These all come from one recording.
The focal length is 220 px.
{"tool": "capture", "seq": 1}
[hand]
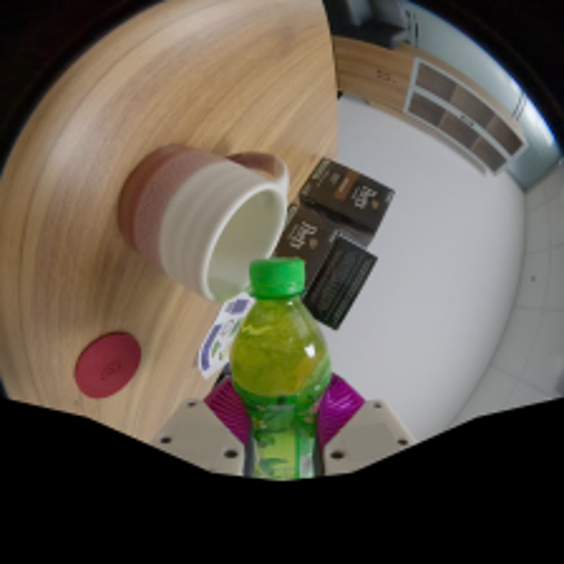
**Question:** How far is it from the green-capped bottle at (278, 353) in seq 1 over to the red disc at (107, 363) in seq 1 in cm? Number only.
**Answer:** 16.8

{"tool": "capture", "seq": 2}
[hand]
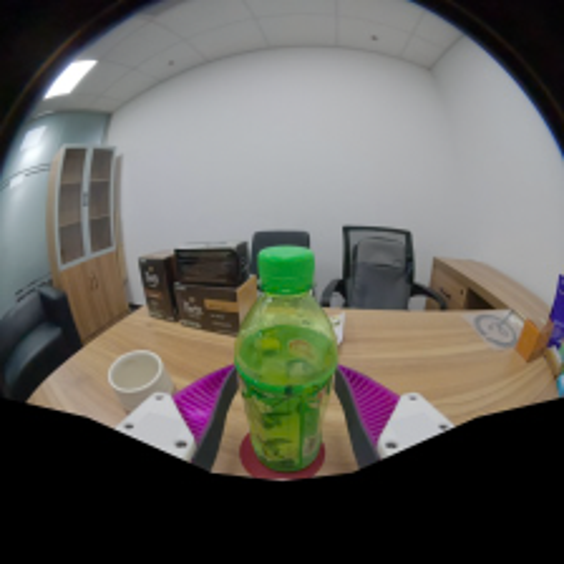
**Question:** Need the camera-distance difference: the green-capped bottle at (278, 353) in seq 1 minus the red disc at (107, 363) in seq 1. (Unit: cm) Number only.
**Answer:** -4.3

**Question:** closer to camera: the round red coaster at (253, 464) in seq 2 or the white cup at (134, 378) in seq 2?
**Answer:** round red coaster

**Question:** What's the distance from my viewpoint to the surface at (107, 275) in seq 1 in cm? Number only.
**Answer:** 11.5

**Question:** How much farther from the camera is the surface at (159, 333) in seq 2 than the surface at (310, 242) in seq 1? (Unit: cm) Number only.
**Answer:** 6.2

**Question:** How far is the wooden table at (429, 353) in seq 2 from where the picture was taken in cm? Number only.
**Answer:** 30.9

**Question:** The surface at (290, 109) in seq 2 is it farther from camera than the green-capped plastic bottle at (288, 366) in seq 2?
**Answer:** Yep

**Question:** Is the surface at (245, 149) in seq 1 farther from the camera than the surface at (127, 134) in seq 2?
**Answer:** Nope

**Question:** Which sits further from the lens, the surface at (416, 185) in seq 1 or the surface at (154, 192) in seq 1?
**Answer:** surface at (416, 185) in seq 1

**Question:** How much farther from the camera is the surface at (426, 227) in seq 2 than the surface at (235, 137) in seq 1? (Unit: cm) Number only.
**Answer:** 118.1

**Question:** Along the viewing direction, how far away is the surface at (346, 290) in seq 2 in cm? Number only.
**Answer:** 106.8

